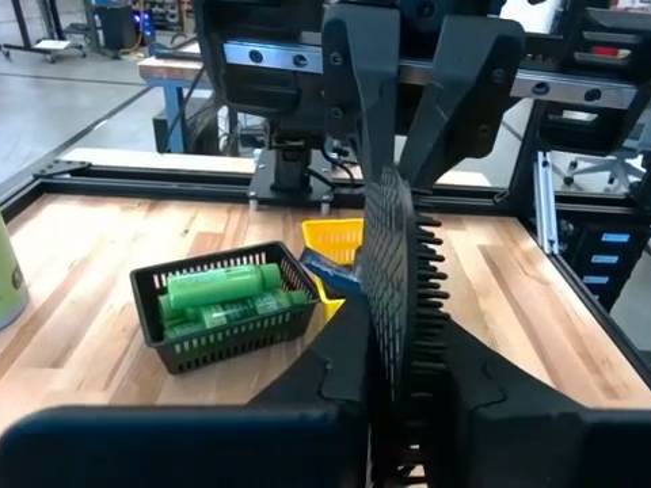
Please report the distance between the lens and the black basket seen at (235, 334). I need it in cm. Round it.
39 cm
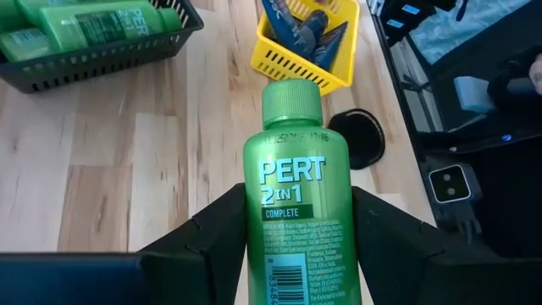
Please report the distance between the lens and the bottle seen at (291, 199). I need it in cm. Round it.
9 cm
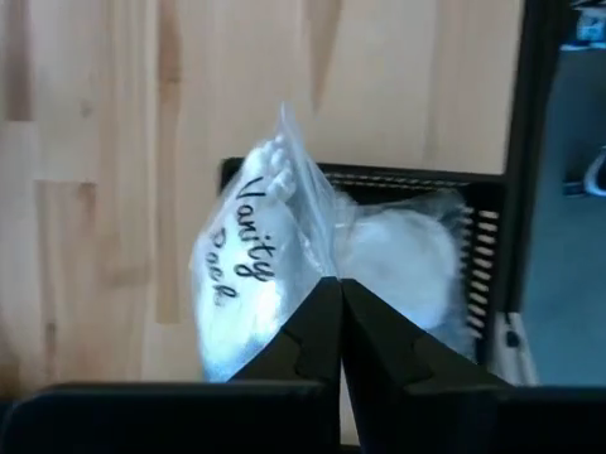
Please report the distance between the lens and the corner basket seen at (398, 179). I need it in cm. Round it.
22 cm
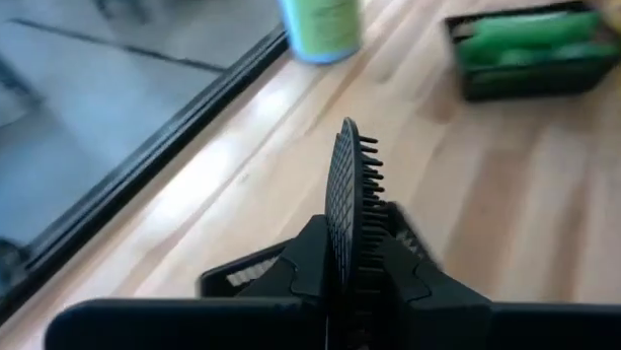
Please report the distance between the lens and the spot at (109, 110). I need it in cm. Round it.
227 cm
